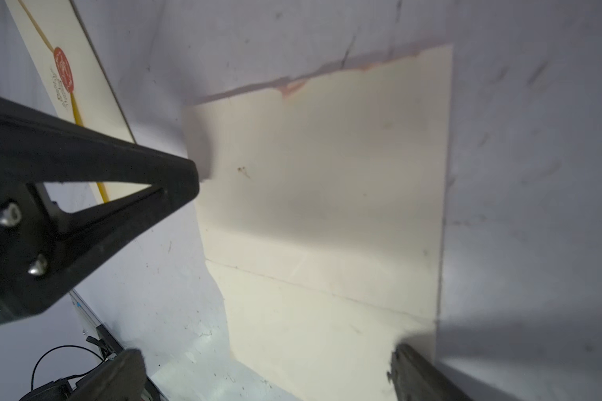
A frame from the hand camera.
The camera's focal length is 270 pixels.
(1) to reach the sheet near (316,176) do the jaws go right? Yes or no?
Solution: Yes.
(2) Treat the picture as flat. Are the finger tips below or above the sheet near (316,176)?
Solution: Below.
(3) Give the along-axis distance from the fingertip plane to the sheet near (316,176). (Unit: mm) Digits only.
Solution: 28
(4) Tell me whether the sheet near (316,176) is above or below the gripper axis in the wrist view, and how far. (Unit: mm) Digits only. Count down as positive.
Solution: -55
